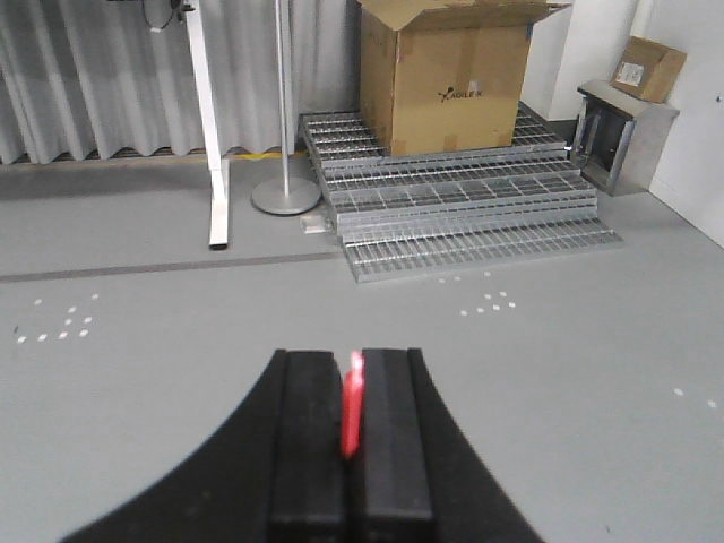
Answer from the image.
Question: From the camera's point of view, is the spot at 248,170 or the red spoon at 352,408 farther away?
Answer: spot at 248,170

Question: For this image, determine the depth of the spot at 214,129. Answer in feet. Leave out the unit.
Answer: 6.3

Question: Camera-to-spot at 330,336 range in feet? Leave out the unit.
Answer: 5.1

